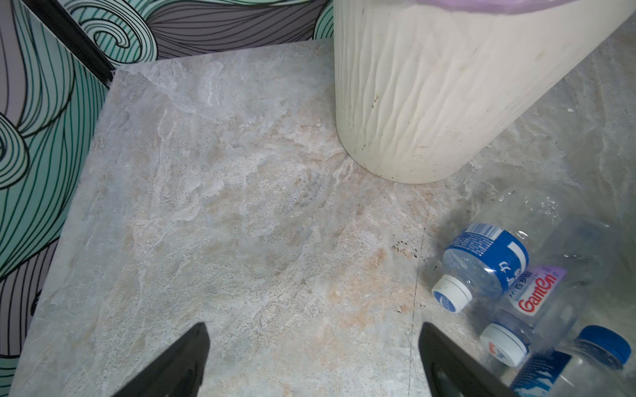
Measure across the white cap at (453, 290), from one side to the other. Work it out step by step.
True span ≈ 2.9 cm
Edge pixels: (441, 303), (462, 282)
Apparent span = √((462 − 441)² + (303 − 282)²) = 30 px
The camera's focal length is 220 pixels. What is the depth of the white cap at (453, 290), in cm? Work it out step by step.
Depth = focal length × true span ÷ apparent span = 220 × 2.9 ÷ 30 = 21.3 cm
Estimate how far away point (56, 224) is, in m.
0.361
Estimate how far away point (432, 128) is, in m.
0.216
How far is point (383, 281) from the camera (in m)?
0.273
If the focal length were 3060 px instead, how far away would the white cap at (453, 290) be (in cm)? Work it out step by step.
Depth = focal length × true span ÷ apparent span = 3060 × 2.9 ÷ 30 = 295.8 cm
